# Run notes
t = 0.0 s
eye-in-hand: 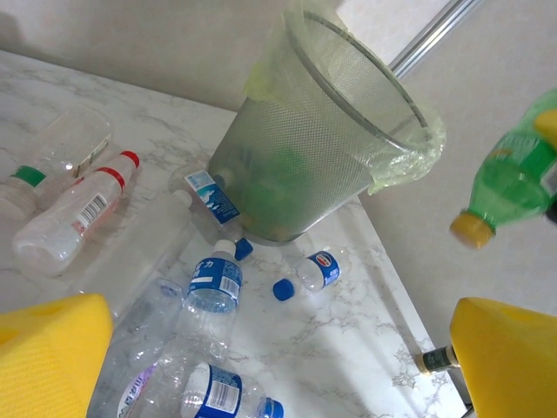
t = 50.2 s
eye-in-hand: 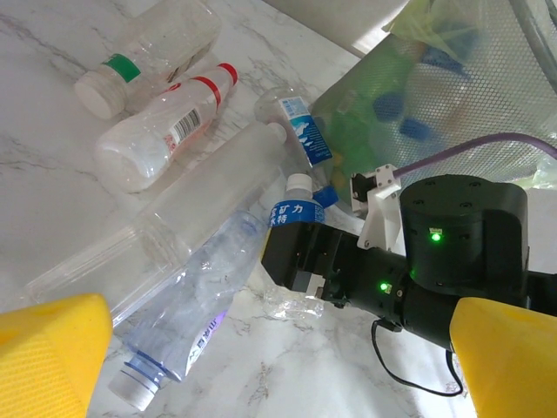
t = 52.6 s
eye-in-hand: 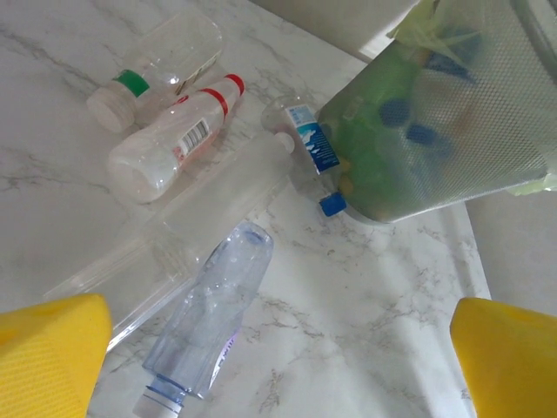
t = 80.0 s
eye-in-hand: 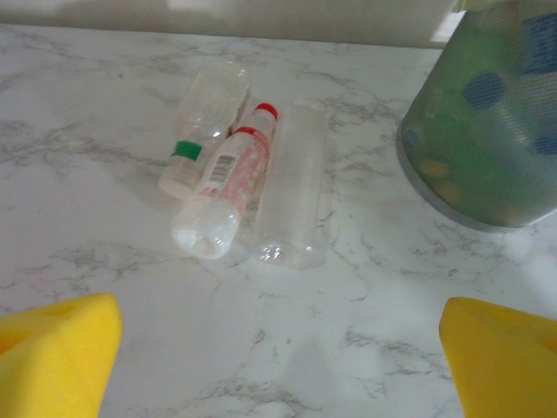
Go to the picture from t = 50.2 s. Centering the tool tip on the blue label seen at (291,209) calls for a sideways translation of 1.0 centimetres right.
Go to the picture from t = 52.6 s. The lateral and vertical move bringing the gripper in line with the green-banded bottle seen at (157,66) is 12.4 centimetres left and 2.9 centimetres up.
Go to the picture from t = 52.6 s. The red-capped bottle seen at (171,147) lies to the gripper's left.
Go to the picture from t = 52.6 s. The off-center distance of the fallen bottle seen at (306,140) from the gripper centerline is 2.9 centimetres right.
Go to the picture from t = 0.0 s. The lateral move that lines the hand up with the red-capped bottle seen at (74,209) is 22.4 centimetres left.
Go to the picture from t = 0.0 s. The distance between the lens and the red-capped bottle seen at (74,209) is 36.4 centimetres.
